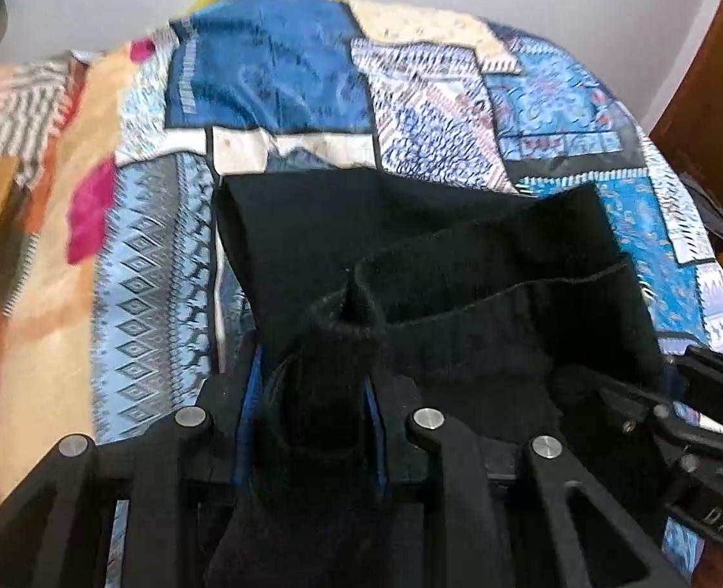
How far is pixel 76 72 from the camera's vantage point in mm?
386

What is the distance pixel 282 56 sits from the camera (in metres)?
0.32

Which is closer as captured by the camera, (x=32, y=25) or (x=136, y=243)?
(x=136, y=243)

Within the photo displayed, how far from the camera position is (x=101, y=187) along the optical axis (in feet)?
0.80

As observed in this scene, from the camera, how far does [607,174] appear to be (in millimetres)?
404

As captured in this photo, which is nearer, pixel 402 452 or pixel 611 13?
pixel 402 452

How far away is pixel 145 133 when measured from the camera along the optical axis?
26.6 cm

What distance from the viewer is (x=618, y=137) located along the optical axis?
40.6cm

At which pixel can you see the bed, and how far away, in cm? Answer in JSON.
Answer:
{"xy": [438, 114], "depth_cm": 36.8}

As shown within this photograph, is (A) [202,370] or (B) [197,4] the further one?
(B) [197,4]

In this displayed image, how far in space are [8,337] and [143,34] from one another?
1099mm

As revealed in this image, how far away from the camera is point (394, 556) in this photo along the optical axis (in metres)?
0.12

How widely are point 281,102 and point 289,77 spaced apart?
31mm

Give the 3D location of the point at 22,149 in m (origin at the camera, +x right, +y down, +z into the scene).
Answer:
(-0.412, -0.166, 0.326)

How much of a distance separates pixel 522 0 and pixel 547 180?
1159mm

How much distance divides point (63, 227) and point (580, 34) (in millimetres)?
1808

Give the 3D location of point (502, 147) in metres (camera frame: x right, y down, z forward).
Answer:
(0.162, -0.159, 0.402)

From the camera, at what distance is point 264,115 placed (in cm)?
30.3
